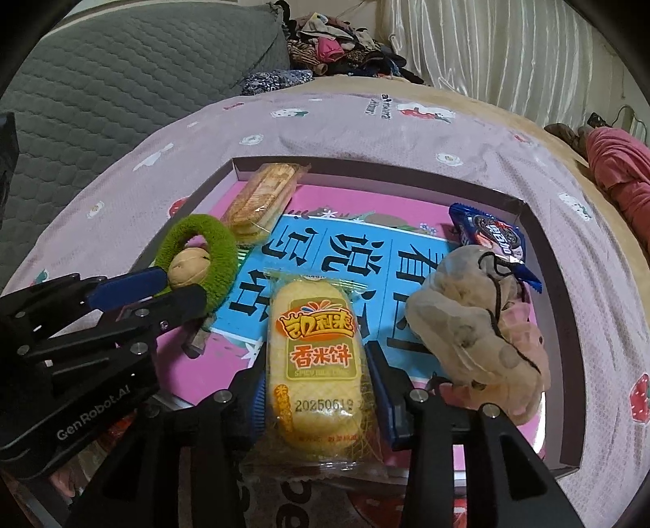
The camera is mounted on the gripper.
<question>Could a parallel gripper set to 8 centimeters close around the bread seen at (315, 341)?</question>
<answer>Yep.</answer>
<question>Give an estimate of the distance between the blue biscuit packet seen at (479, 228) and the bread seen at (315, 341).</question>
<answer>approx 14.5 centimeters</answer>
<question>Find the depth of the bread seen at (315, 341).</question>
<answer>About 9.9 centimeters.</answer>
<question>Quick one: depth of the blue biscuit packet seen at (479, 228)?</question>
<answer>Roughly 15.4 centimeters from the viewpoint.</answer>
